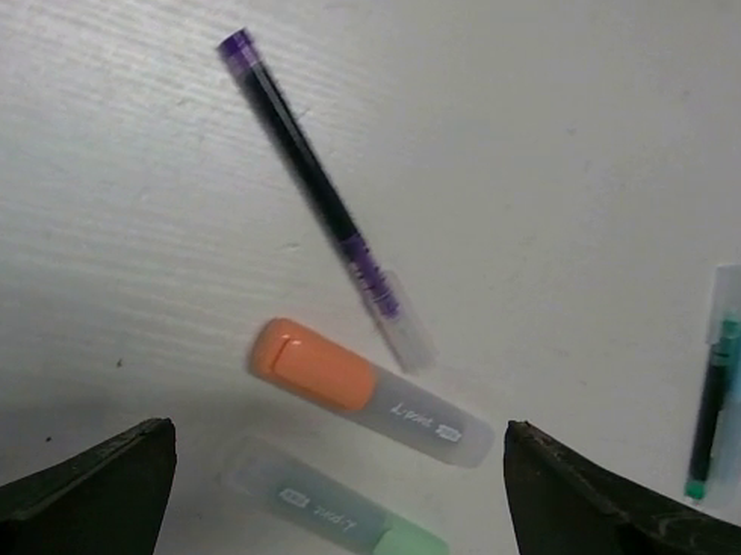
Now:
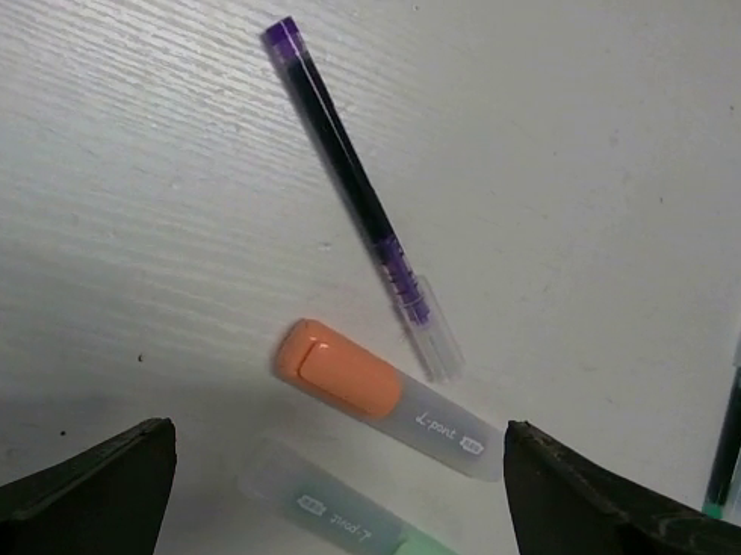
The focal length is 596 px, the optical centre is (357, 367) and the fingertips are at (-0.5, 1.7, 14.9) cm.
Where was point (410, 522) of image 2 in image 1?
[393, 510]
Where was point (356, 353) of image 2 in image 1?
[329, 348]
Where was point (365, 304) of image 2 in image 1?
[335, 301]
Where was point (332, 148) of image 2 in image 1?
[294, 152]
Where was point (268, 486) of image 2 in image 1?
[251, 481]
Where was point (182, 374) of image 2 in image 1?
[161, 377]
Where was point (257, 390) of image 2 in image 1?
[235, 389]
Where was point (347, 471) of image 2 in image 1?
[327, 463]
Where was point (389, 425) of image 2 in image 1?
[365, 417]
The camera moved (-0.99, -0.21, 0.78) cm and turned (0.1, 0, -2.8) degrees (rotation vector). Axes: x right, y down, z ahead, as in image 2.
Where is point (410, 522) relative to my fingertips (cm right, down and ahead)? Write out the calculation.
Same point in image 1: (393, 510)
Lens distortion: small
Without the rotation = (393, 510) rotated by (-0.1, 0, 2.8) degrees = (386, 513)
Parallax in x = 386 - 410 = -24 px
Pixels from centre = 386 - 357 = 29 px
Depth = (focal length · move right - pixels from centre · move ahead) / parallax = (596 · (-0.99) - 29 · 0.78) / (-24) = (-590.04 - 22.62) / (-24) = -612.66 / (-24) = 25.5 cm
Right of the camera = (x - centre x) · depth / focal length = (410 - 357) · 25.5 / 596 = 2.3 cm
Down from the camera = (y - centre y) · depth / focal length = (522 - 367) · 25.5 / 596 = 6.6 cm
Offset = (right, down, depth) - fingertips = (2.3, 6.6, 25.5) - (-0.5, 1.7, 14.9) = (2.8, 4.9, 10.6) cm
Between the fingers? no
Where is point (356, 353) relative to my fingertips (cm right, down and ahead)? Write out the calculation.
Same point in image 1: (329, 348)
Lens distortion: small
Without the rotation = (329, 348) rotated by (-0.1, 0, 2.8) degrees = (330, 348)
Parallax in x = 330 - 356 = -26 px
Pixels from centre = 330 - 357 = -27 px
Depth = (focal length · move right - pixels from centre · move ahead) / parallax = (596 · (-0.99) - (-27) · 0.78) / (-26) = (-590.04 - (-21.06)) / (-26) = -568.98 / (-26) = 21.9 cm
Right of the camera = (x - centre x) · depth / focal length = (356 - 357) · 21.9 / 596 = 0.0 cm
Down from the camera = (y - centre y) · depth / focal length = (353 - 367) · 21.9 / 596 = -0.5 cm
Offset = (right, down, depth) - fingertips = (0.0, -0.5, 21.9) - (-0.5, 1.7, 14.9) = (0.5, -2.2, 7.0) cm
Between the fingers? no
